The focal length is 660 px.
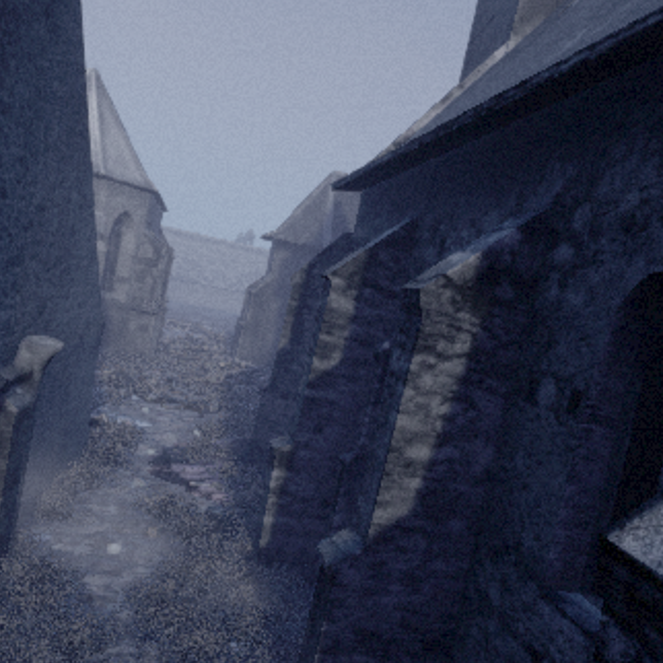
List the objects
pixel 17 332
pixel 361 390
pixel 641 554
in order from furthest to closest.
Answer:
pixel 361 390, pixel 17 332, pixel 641 554

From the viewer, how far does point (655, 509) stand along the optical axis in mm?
2673

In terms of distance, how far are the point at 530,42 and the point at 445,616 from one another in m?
10.8

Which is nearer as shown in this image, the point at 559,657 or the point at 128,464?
the point at 559,657

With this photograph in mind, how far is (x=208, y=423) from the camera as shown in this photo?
20.5 meters

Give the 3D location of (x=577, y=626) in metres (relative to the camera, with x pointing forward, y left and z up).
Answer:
(4.64, -1.86, -2.23)

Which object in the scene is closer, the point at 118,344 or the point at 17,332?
the point at 17,332

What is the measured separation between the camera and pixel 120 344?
3153cm

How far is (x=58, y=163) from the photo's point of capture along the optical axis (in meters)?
9.96

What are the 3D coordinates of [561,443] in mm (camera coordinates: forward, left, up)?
(5343, -1970, -963)

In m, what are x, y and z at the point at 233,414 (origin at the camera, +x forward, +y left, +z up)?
(21.61, 2.96, -2.73)

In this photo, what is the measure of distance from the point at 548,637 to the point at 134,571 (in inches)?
284

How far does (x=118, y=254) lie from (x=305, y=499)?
23.0 metres

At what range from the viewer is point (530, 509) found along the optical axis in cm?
561

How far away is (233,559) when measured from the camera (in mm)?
10773

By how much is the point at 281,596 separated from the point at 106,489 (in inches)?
227

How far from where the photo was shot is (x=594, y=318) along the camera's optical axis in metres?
5.24

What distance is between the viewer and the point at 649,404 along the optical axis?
484 cm

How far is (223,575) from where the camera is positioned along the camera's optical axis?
998 cm

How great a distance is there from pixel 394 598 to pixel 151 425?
1437 cm

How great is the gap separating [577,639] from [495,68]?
1183 cm

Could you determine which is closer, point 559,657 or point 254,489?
point 559,657

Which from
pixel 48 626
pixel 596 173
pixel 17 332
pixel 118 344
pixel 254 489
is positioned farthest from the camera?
pixel 118 344
